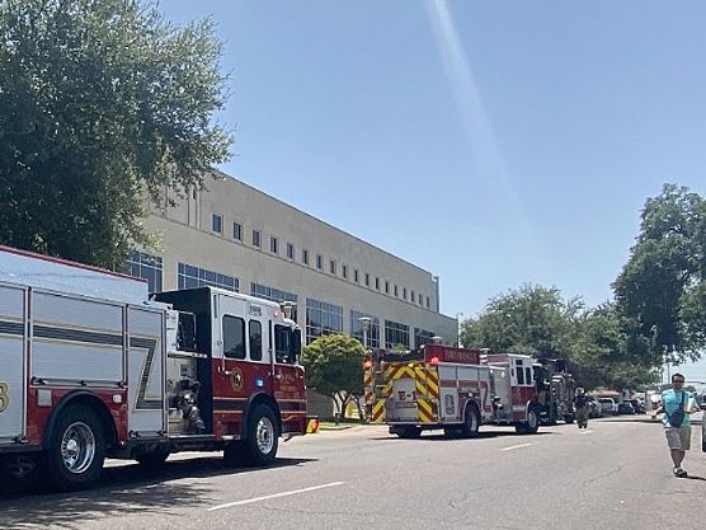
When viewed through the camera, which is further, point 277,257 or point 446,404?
point 277,257

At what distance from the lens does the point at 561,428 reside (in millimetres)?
37843

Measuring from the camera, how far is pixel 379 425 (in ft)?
137

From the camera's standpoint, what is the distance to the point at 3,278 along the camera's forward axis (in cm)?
1163

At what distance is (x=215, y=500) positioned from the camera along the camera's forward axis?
11816 mm

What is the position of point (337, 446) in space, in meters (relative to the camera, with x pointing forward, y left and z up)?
(24.39, 0.40, -4.53)

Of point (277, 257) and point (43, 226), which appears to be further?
point (277, 257)

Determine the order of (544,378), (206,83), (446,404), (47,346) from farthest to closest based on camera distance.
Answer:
(544,378)
(446,404)
(206,83)
(47,346)

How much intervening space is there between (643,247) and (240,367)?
4164 cm

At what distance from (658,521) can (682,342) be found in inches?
1794

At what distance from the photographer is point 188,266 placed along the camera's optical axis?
42.4 m

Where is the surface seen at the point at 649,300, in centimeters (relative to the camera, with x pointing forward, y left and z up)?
(5316, -1610, -193)

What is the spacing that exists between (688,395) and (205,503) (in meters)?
8.91

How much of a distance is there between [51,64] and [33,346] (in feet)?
17.4

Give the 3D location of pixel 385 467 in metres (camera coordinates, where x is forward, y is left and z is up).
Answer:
(16.99, -0.56, -3.50)

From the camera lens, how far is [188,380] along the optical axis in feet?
50.8

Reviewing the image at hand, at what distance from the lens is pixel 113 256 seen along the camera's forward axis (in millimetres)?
18230

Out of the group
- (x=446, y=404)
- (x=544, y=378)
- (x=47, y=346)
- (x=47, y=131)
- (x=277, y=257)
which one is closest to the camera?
(x=47, y=346)

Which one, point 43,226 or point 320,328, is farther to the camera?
point 320,328

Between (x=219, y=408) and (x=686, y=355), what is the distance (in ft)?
144

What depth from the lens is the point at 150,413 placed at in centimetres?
1415

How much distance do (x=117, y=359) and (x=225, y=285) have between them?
105ft

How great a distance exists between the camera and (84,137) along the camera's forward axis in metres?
15.5
